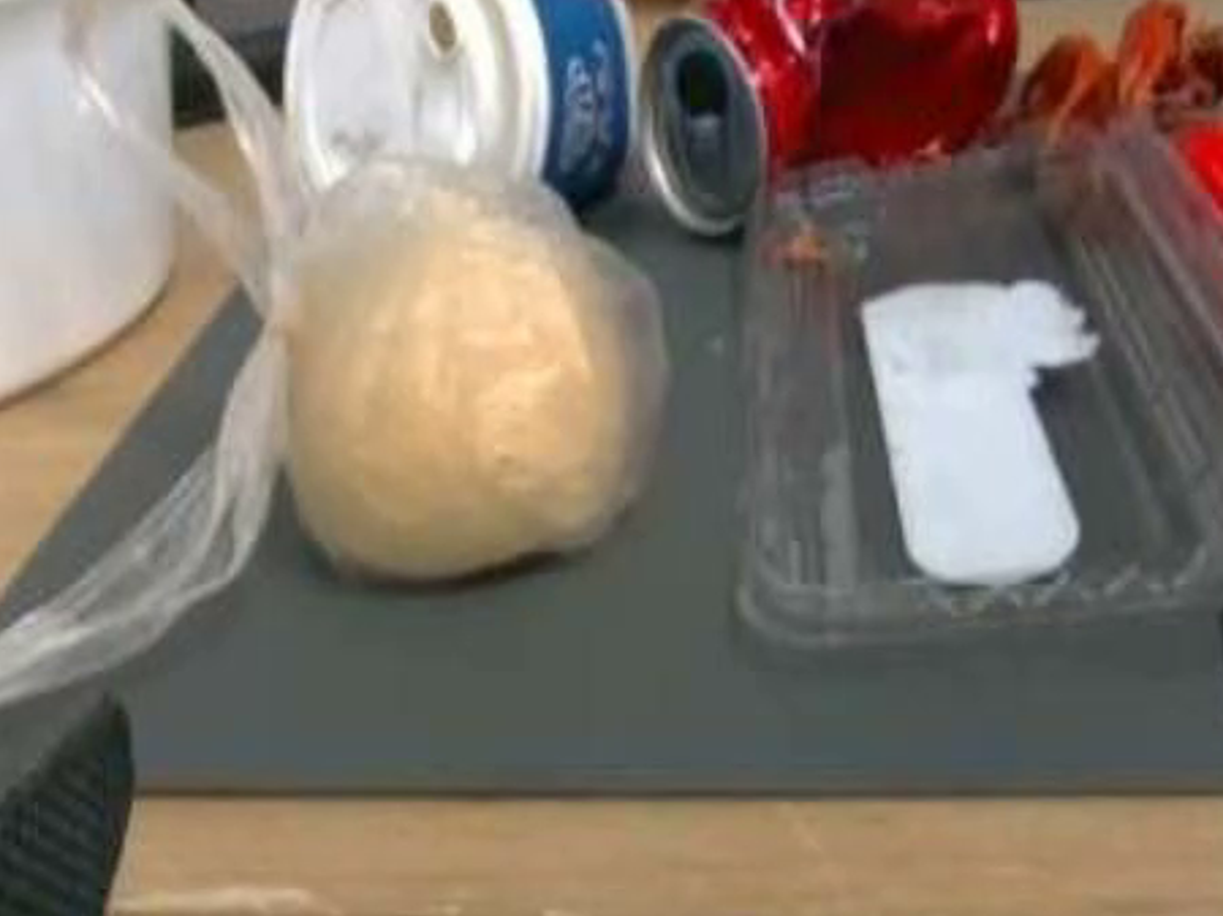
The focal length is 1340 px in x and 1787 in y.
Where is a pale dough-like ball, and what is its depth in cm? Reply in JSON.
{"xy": [474, 368], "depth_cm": 27.3}
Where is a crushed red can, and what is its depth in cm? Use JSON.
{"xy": [862, 50], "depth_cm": 43.5}
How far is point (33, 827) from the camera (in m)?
0.103
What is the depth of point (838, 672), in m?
0.250
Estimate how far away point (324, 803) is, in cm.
23.7
